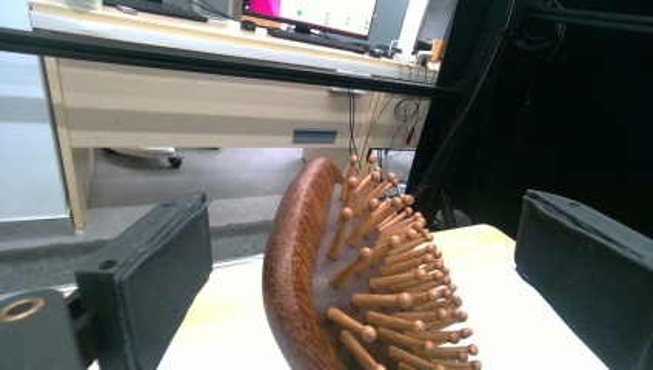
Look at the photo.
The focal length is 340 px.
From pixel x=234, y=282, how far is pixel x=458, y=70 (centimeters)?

120.2 cm

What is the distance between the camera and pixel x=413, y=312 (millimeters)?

73 mm

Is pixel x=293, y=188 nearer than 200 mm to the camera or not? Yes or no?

Yes

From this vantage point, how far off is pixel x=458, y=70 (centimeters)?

125.0 cm

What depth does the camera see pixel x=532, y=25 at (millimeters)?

1189 mm

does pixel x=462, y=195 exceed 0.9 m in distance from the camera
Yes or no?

Yes

